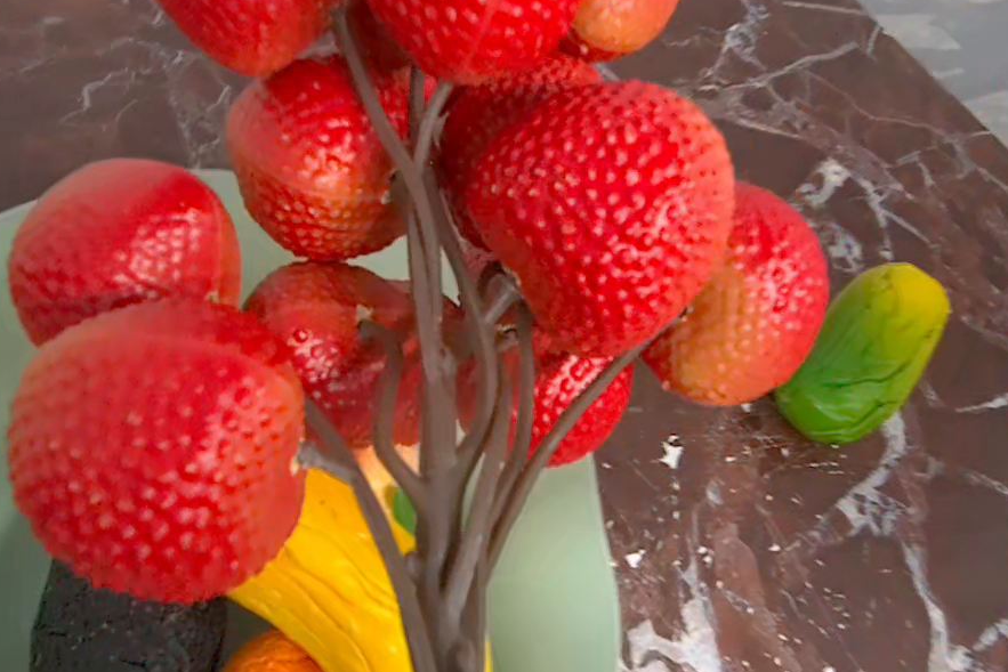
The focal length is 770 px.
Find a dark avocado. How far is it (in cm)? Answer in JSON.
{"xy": [127, 658], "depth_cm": 19.7}
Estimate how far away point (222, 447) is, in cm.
9.2
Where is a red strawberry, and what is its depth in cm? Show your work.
Location: (127, 235)
Opposite edges: (8, 264), (230, 219)
Span in the image = sqrt((230 - 8)^2 + (264 - 219)^2) = 227 px
Real span: about 3.3 cm
Depth = focal length * real span / span in the image = 770 * 3.3 / 227 = 11.2 cm
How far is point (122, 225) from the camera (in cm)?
11.5
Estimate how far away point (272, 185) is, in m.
0.121
